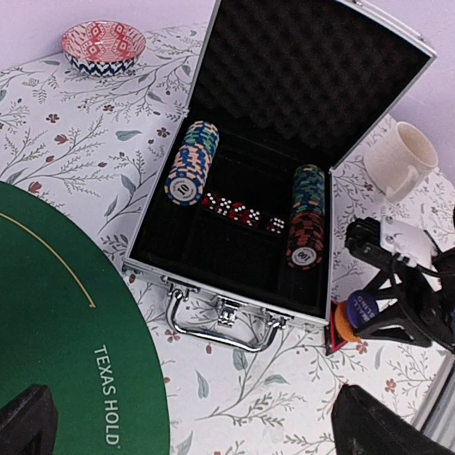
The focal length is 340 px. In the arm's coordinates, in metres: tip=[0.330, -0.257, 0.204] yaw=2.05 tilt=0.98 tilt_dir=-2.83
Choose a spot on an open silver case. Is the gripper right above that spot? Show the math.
Open silver case: pixel (226, 292)
Spot straight below the gripper: (136, 409)
Offset right in the image ~ 0.071 m
Offset up in the image ~ 0.102 m
Image right, in the arm's axes = (cos(yaw), sin(yaw)) = (cos(2.05), sin(2.05)) = (-0.461, 0.887)
Image up, in the arm's axes = (-sin(yaw), cos(yaw)) = (-0.887, -0.461)
Move = offset right * image right + offset up * image up = 0.071 * (-0.461, 0.887) + 0.102 * (-0.887, -0.461) = (-0.123, 0.016) m
Goal = tip + move = (0.330, -0.257) + (-0.123, 0.016) = (0.207, -0.241) m
Length of the move = sqrt((-0.123)**2 + 0.016**2) = 0.124 m
Lined up (within 0.02 m)? 0.124 >= 0.02, so no
